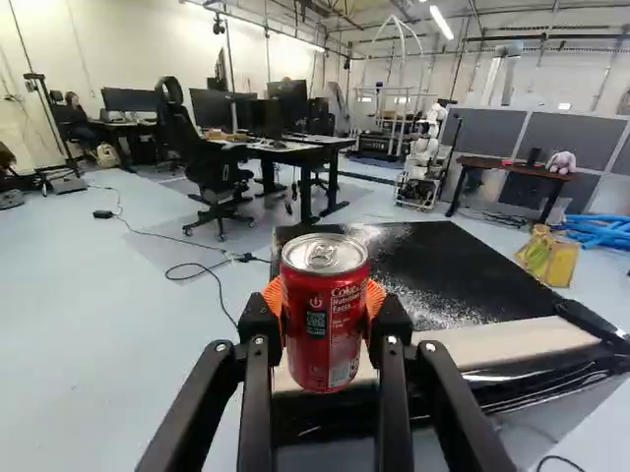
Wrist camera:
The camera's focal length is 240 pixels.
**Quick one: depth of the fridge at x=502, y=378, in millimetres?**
263 mm

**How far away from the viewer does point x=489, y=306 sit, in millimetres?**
353 mm

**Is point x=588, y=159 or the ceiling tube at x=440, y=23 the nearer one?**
Point x=588, y=159

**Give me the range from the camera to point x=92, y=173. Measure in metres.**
3.930 m

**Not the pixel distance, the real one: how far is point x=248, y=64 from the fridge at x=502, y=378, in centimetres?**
714.7 cm

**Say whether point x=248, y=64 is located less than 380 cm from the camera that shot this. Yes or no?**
No

